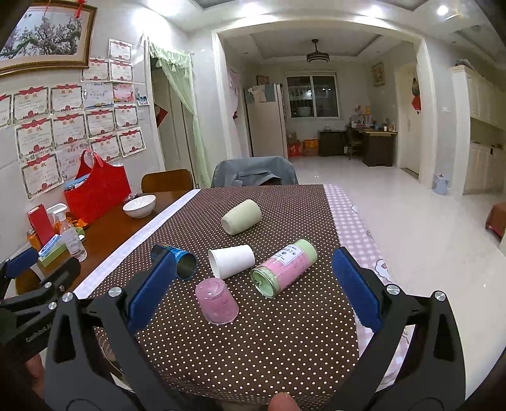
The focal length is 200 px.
Operator: Measured side to side, is the white paper cup at <232, 261> larger than 5 in? (Y/N)
Robot: N
Operator: Please give distance of the pink cup at <217, 300> from the white paper cup at <232, 261>. [inches]
Robot: 4.1
Operator: nearer the camera? the white paper cup at <232, 261> or the bench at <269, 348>
Robot: bench
Operator: Give me the range from the camera to the pink cup at <217, 300>. [inches]
Robot: 11.1
